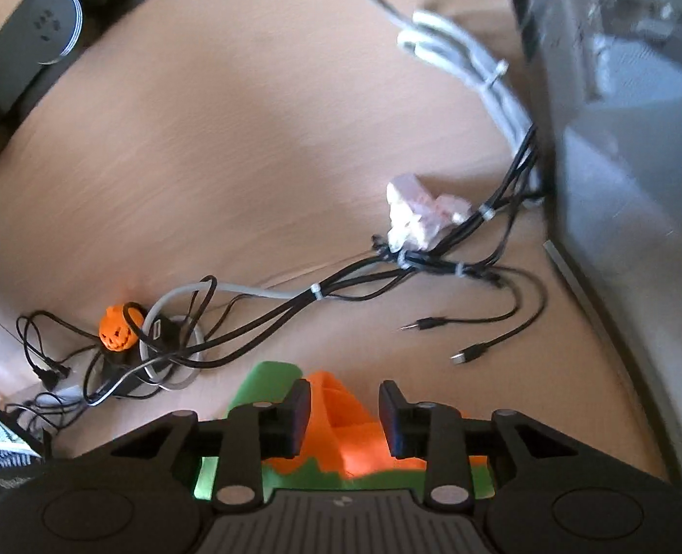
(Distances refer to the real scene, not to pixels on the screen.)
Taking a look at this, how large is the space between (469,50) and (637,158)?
0.382 feet

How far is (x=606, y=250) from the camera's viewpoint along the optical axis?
0.165 m

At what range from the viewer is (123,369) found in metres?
0.325

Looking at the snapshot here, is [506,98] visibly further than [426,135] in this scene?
No

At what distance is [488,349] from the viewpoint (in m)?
0.230

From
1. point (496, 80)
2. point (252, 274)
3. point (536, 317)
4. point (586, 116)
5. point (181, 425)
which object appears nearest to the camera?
point (181, 425)

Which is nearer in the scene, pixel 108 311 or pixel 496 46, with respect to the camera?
pixel 496 46

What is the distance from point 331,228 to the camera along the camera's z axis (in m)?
0.319

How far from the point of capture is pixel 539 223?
275 mm

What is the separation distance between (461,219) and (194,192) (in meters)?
0.217

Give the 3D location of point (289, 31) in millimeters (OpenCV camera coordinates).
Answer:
(-35, -164, 203)

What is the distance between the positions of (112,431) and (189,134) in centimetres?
32.1

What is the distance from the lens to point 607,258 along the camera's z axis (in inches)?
6.55

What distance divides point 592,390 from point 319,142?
25.5 cm

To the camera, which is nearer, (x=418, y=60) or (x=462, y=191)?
(x=418, y=60)

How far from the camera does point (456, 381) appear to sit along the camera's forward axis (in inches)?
8.88

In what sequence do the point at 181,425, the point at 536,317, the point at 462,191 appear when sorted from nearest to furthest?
the point at 181,425 → the point at 536,317 → the point at 462,191

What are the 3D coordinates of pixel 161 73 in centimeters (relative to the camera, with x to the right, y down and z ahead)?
(-12.9, -15.0, 21.2)

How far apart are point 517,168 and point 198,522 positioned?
27.8 centimetres

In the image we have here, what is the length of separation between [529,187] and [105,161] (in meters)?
0.352

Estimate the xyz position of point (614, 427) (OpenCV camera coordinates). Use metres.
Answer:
(0.161, 0.085, 0.157)

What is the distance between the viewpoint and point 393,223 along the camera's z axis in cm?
28.7

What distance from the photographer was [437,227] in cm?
26.5
